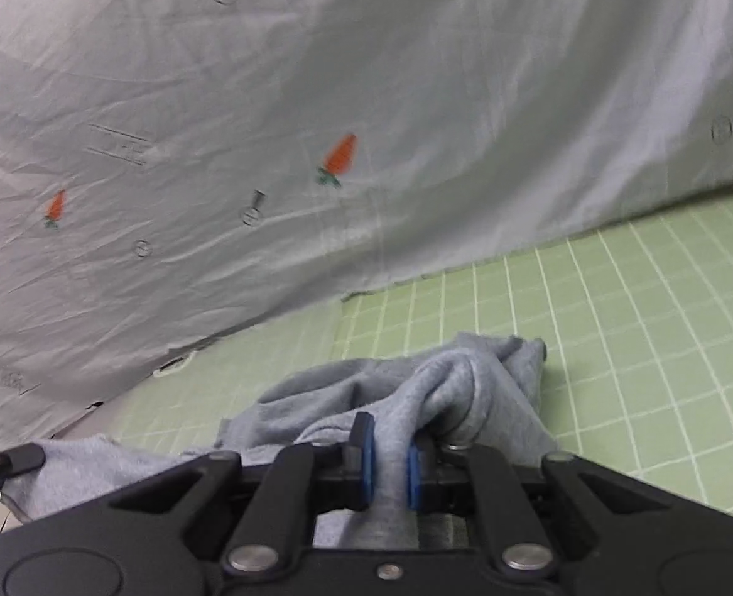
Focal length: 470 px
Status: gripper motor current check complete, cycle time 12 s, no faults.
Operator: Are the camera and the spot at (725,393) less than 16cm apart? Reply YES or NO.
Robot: NO
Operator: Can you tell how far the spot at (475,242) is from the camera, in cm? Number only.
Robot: 54.5
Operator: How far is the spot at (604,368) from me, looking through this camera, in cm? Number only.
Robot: 34.5
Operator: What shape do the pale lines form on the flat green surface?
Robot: A grid of squares
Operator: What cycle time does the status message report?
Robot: The status message reports a cycle time of 12 s.
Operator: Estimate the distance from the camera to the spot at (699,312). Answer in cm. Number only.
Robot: 33.0
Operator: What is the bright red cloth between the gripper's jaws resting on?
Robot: The cloth between the jaws is grey, not red, and it rests on a green surface with pale lines.
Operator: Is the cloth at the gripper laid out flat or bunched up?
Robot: Bunched up
